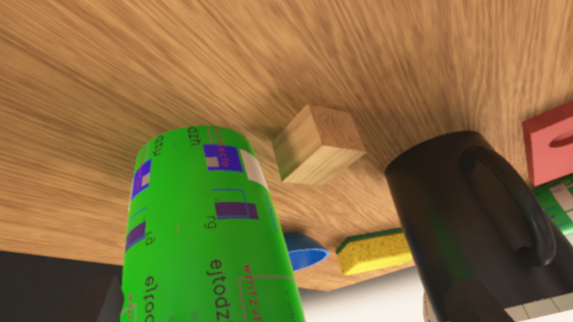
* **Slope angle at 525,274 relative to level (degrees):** 88
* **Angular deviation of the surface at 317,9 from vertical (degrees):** 90
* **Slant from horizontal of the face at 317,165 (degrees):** 0
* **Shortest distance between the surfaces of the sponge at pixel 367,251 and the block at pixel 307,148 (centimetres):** 24.9
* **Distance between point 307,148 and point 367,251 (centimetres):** 29.8
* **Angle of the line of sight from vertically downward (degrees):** 62
